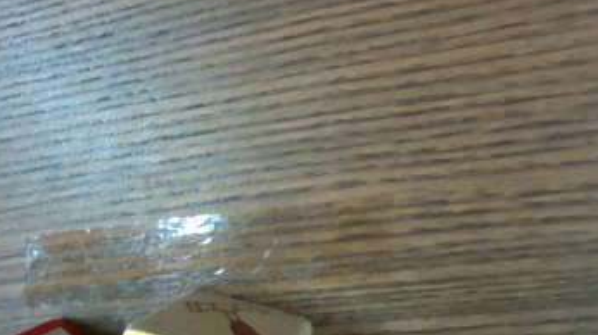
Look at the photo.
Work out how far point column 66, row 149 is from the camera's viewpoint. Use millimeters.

Roughly 137 millimeters

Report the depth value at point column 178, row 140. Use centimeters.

Roughly 13.0 centimeters

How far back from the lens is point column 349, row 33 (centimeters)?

Roughly 12.0 centimeters

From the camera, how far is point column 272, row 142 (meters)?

Roughly 0.124 meters

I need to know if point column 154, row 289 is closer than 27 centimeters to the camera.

Yes

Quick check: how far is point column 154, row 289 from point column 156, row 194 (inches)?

Roughly 0.9 inches

